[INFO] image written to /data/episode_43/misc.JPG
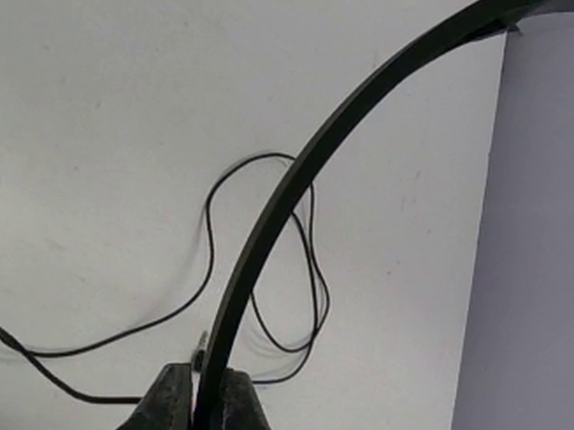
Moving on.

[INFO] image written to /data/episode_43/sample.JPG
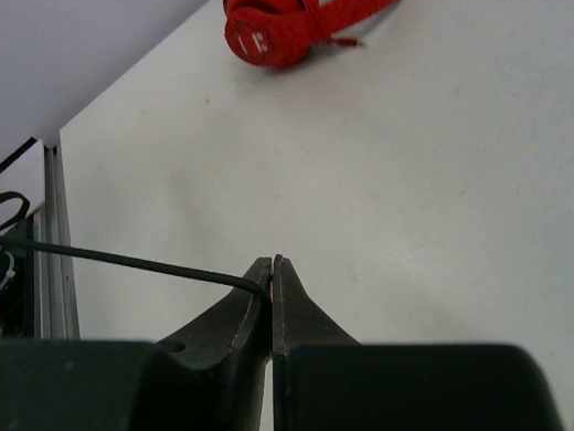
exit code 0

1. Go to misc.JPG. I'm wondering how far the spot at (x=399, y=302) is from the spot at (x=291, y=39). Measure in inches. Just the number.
10.6
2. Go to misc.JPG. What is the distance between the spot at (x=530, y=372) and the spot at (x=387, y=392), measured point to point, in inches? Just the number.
9.6
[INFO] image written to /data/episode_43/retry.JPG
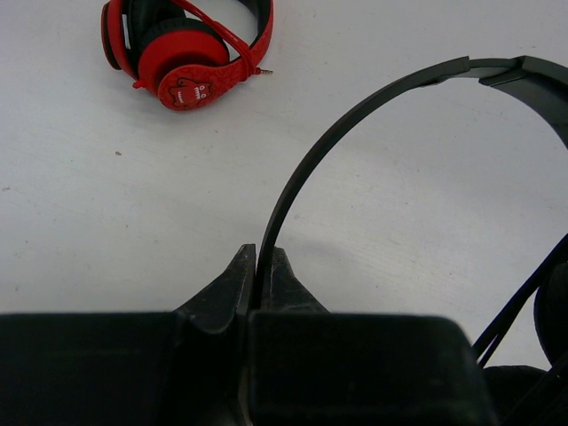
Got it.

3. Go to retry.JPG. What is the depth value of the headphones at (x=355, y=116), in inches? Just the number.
4.4
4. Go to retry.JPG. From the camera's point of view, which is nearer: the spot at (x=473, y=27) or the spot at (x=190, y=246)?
spot at (x=190, y=246)
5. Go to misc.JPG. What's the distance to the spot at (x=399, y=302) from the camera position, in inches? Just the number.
26.0
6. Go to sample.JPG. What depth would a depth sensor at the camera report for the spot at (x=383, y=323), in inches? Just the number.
9.4
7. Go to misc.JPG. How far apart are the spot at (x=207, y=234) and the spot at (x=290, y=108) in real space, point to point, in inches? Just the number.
5.2
